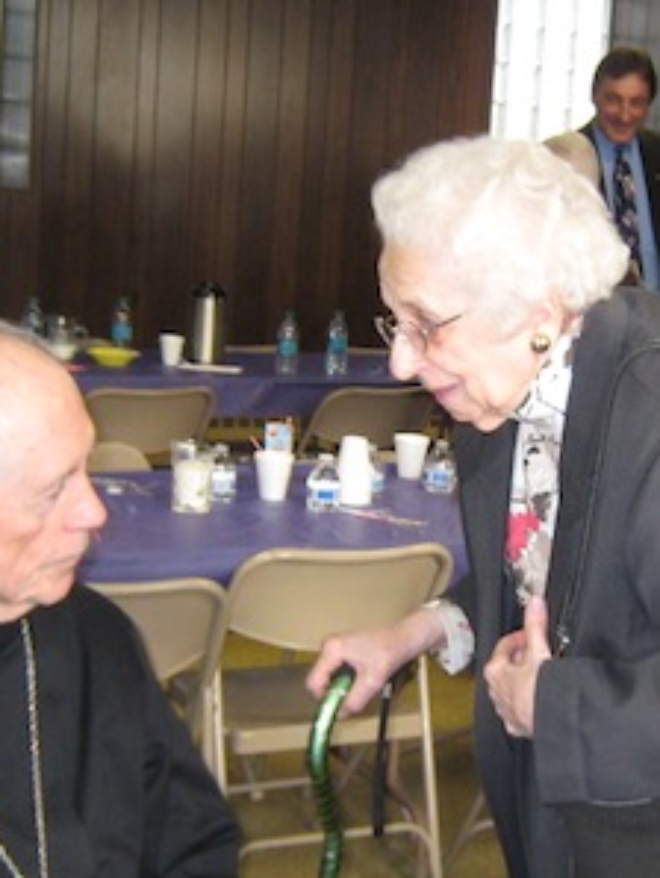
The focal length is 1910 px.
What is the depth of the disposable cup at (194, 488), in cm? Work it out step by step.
Endpoints: (192, 458), (192, 513)
Physical size ~ 12.3 cm
Size in the image = 513 - 458 = 55 px
Distance from the camera = focal length * physical size / size in the image = 1910 * 12.3 / 55 = 427.1 cm
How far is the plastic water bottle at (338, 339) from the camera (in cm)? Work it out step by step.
Endpoints: (339, 309), (335, 376)
Physical size ~ 25.8 cm
Size in the image = sqrt((339 - 335)**2 + (376 - 309)**2) = 67 px
Distance from the camera = focal length * physical size / size in the image = 1910 * 25.8 / 67 = 735.5 cm
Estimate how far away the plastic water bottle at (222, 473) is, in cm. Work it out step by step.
Endpoints: (223, 444), (224, 502)
Physical size ~ 13.4 cm
Size in the image = sqrt((224 - 223)**2 + (502 - 444)**2) = 58 px
Distance from the camera = focal length * physical size / size in the image = 1910 * 13.4 / 58 = 441.3 cm
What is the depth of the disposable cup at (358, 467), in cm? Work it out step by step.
Endpoints: (355, 435), (355, 509)
Physical size ~ 17.1 cm
Size in the image = 509 - 435 = 74 px
Distance from the camera = focal length * physical size / size in the image = 1910 * 17.1 / 74 = 441.4 cm
